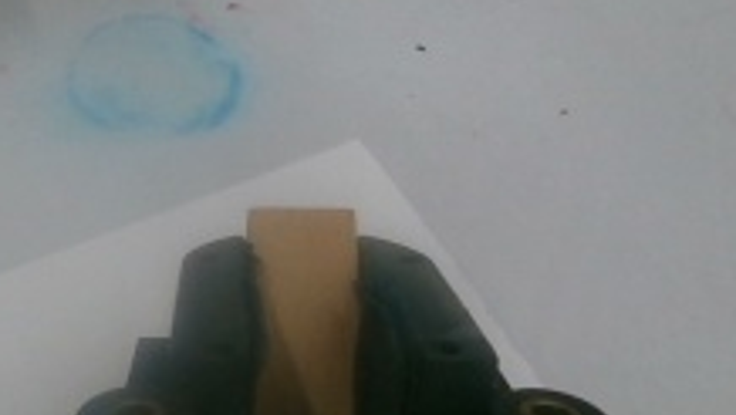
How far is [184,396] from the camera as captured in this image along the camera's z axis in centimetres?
7.2

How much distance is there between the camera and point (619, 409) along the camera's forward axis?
0.587 ft

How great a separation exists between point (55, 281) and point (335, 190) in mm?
75

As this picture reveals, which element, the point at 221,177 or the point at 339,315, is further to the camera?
the point at 221,177

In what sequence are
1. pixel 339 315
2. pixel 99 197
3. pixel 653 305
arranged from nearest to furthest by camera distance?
pixel 339 315 → pixel 99 197 → pixel 653 305

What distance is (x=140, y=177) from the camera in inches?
7.22

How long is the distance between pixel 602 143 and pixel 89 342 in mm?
153

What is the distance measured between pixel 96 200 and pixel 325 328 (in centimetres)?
10.3

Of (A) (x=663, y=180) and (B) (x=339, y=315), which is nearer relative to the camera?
(B) (x=339, y=315)

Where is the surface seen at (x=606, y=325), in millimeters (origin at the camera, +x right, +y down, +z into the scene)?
(57, 30, 191)

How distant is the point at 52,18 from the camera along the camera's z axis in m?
0.206

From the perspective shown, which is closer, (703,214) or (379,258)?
(379,258)

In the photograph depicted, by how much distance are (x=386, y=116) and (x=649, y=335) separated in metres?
0.088

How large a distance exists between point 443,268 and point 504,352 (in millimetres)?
25

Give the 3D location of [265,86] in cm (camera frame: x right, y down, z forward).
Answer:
(-3.0, -3.4, 20.9)

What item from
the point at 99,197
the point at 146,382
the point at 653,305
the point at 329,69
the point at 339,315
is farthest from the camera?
the point at 329,69

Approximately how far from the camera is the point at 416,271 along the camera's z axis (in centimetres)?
9.6

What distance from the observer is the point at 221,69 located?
0.209 m

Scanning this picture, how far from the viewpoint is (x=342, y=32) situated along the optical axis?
0.228m

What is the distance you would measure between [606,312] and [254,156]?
0.319ft

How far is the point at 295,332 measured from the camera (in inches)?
3.77

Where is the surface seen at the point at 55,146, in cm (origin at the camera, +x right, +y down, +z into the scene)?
(-8.1, -1.6, 18.3)

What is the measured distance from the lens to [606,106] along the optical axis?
0.234 meters
